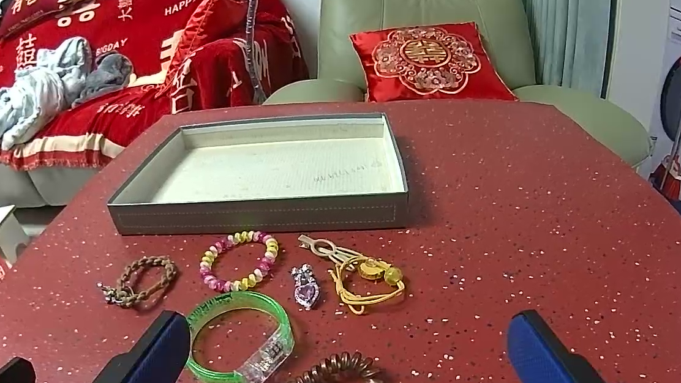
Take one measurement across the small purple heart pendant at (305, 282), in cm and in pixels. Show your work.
True size ≈ 3.4 cm
Edges: (303, 264), (309, 310)
Apparent size = √((309 − 303)² + (310 − 264)²) = 46 px
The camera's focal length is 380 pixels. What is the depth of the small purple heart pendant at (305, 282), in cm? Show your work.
Depth = focal length × true size / apparent size = 380 × 3.4 / 46 = 28.1 cm
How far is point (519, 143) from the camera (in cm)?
48.6
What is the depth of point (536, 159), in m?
0.45
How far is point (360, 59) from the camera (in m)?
1.11
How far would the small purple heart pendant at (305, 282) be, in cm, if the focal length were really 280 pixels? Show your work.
Depth = focal length × true size / apparent size = 280 × 3.4 / 46 = 20.7 cm
